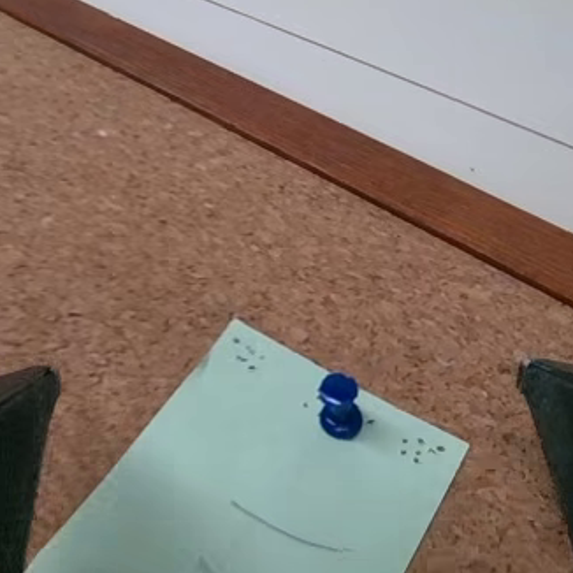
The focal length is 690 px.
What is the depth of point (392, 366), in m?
0.13
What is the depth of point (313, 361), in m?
0.13
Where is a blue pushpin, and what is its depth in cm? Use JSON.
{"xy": [341, 419], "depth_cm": 12.4}
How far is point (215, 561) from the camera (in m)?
0.11
